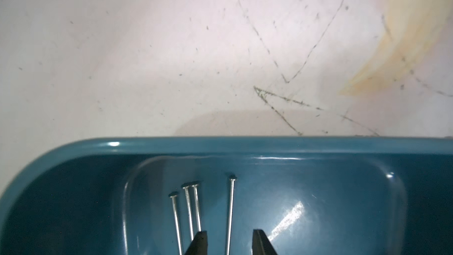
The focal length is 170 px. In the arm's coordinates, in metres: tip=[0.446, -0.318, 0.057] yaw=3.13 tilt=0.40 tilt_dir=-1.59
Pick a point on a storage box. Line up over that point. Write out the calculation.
Storage box: at (252, 145)
Where the gripper would land: (230, 213)
Gap right in the image ~ 0.008 m
Gap up in the image ~ 0.053 m
Image right, in the arm's axes = (cos(yaw), sin(yaw)) = (cos(3.13), sin(3.13)) = (-1.000, 0.012)
Image up, in the arm's axes = (-sin(yaw), cos(yaw)) = (-0.012, -1.000)
Move = gap right * image right + gap up * image up = 0.008 * (-1.000, 0.012) + 0.053 * (-0.012, -1.000) = (-0.009, -0.053) m
Target = tip + move = (0.446, -0.318) + (-0.009, -0.053) = (0.437, -0.371) m
Length of the move = sqrt((-0.009)**2 + (-0.053)**2) = 0.054 m
Lined up before the move (within 0.02 m)? 0.054 >= 0.02, so no
